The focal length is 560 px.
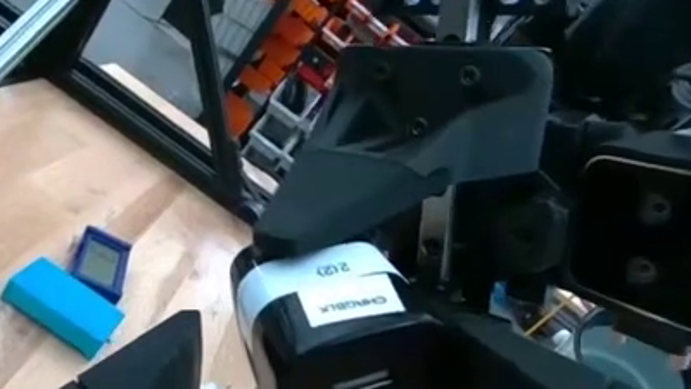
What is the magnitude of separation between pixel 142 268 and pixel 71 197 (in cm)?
8.0

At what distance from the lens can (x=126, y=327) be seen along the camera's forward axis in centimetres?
33.1

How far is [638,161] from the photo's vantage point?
16.0 centimetres

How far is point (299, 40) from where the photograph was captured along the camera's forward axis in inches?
93.29

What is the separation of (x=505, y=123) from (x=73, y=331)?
253mm

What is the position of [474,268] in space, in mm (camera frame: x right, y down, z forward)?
(39, 23, 178)

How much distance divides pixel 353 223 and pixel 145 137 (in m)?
0.491

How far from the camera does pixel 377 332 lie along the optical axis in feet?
0.301

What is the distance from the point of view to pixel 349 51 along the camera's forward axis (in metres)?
0.161

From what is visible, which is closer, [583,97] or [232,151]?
[583,97]

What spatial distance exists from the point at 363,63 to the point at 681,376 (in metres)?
0.495

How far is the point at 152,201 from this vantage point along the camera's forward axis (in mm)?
484

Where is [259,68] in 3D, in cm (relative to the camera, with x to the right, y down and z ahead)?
(-38.1, -54.8, 245.4)

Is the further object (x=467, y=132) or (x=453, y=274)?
(x=453, y=274)

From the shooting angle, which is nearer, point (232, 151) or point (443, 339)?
point (443, 339)

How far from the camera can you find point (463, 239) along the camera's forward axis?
6.96 inches

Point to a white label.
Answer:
(335, 298)

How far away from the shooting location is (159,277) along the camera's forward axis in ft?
1.312
